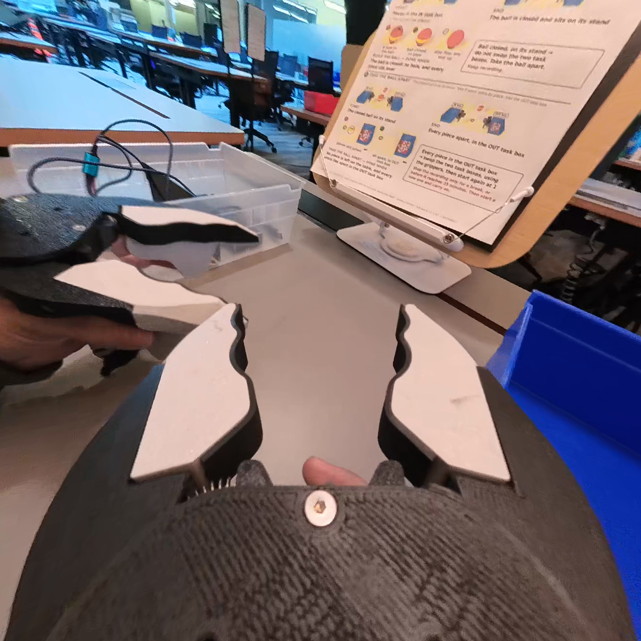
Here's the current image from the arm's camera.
**nearer the camera? point column 289, row 367 or point column 580, row 567**
Point column 580, row 567 is closer.

**Point column 465, row 1 vs point column 67, row 400, which is nearer the lens?**
Looks like point column 67, row 400.

**Is distance camera to point column 190, row 31 smaller than 100 inches?**
Nope.

